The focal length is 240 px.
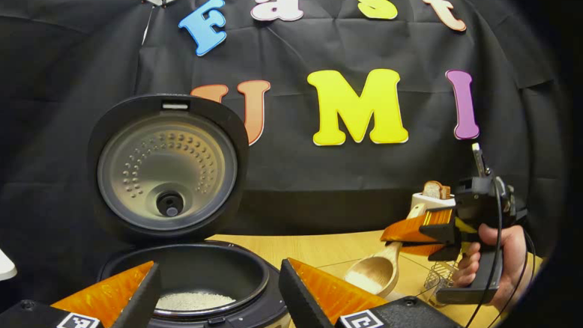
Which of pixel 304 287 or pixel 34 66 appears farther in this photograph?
pixel 34 66

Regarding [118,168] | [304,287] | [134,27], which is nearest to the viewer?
[304,287]

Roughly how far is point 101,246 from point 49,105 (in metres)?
0.643

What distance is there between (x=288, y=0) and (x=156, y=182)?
941 millimetres

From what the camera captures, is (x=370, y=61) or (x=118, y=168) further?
(x=370, y=61)

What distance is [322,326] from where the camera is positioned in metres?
0.072

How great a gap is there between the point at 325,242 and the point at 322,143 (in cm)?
34.4

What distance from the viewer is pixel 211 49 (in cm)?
79.3

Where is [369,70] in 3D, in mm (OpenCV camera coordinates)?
(282, -342, 715)

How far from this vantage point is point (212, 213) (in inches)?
13.00

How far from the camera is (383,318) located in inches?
2.65

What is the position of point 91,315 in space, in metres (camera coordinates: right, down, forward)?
(-0.072, 0.071, 0.050)

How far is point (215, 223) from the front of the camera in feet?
1.104

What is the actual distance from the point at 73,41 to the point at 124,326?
1037 millimetres

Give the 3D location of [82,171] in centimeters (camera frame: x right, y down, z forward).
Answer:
(-72.1, 2.9, 59.1)

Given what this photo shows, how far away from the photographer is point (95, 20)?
1.808 feet

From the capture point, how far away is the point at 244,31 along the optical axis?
2.559ft

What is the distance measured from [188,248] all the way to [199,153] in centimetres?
16.7

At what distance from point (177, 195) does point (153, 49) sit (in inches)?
36.16

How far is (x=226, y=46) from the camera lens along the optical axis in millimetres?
787

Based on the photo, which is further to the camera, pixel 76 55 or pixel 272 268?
pixel 76 55

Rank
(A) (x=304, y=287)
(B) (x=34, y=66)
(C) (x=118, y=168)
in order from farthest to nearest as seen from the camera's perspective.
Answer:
(B) (x=34, y=66) → (C) (x=118, y=168) → (A) (x=304, y=287)

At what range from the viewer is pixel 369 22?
2.334ft
